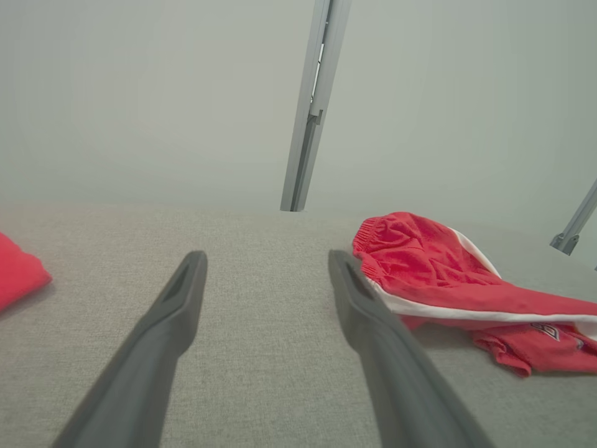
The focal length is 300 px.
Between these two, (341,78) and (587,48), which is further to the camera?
(587,48)

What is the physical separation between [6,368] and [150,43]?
61.0 centimetres

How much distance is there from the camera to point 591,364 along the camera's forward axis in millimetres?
277

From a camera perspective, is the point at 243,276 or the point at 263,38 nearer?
the point at 243,276

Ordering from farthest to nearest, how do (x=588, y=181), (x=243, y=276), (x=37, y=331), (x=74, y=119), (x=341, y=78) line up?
1. (x=588, y=181)
2. (x=341, y=78)
3. (x=74, y=119)
4. (x=243, y=276)
5. (x=37, y=331)

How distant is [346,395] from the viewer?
0.21 meters

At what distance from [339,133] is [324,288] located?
0.54 m

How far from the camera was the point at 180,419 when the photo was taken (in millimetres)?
176

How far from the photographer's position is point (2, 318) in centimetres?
20.3

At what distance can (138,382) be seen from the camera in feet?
0.18

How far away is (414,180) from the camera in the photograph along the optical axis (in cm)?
87.3

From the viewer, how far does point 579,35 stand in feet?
2.59

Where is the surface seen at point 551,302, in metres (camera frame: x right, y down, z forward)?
(0.228, 0.071, 0.280)

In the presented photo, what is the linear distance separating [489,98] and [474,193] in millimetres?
265

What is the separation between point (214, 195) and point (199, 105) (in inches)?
8.17

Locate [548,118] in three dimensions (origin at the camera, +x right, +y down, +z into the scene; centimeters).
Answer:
(69.2, -29.2, 87.8)

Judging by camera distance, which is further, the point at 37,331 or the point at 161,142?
the point at 161,142

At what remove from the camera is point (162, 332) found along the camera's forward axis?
0.07m

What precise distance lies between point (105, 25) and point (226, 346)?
641 mm

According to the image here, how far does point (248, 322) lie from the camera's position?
0.25 meters

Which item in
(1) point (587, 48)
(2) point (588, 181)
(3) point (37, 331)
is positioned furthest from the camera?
(2) point (588, 181)

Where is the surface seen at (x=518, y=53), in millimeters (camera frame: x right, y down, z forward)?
(540, -418, 776)

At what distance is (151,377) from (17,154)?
0.79 meters
